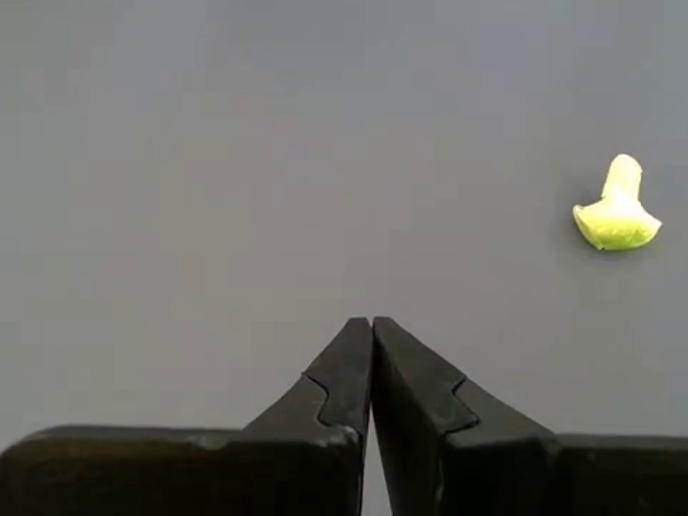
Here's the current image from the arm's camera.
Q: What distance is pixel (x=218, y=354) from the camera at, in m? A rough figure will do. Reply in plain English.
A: The z-distance from the camera to pixel (x=218, y=354) is 0.21 m.
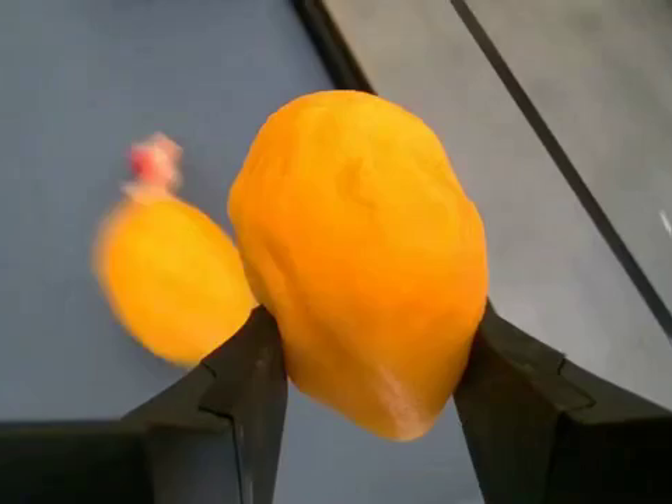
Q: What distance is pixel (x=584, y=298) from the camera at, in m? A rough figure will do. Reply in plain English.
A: The z-distance from the camera to pixel (x=584, y=298) is 1.52 m.
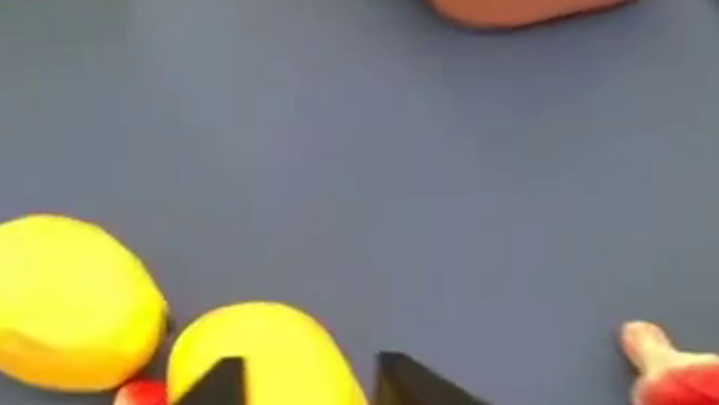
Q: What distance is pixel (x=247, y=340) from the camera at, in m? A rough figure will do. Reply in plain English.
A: The z-distance from the camera to pixel (x=247, y=340) is 0.18 m.
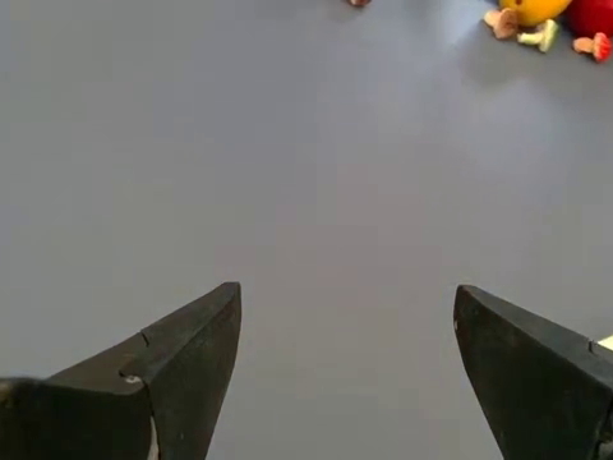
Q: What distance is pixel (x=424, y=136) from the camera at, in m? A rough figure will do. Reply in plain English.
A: The z-distance from the camera to pixel (x=424, y=136) is 0.32 m.
